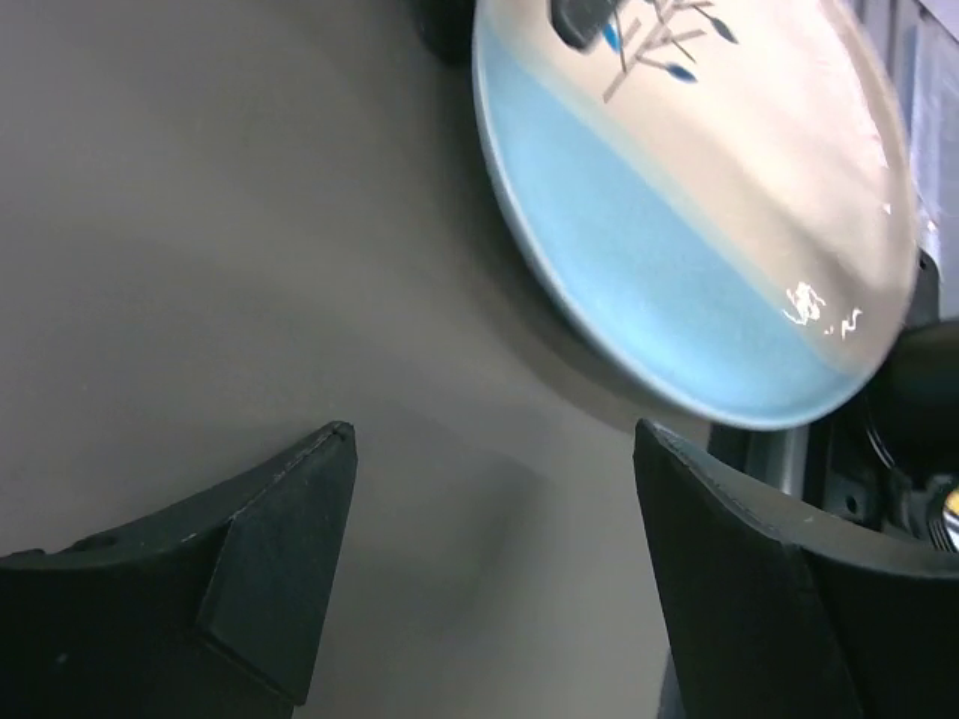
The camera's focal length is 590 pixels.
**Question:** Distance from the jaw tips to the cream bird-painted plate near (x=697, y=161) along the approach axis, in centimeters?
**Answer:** About 11 cm.

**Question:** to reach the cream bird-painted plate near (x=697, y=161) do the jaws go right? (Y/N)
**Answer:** Y.

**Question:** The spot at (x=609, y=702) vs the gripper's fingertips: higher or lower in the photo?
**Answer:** Lower.

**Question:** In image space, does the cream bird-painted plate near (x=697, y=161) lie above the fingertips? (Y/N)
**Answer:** Y.

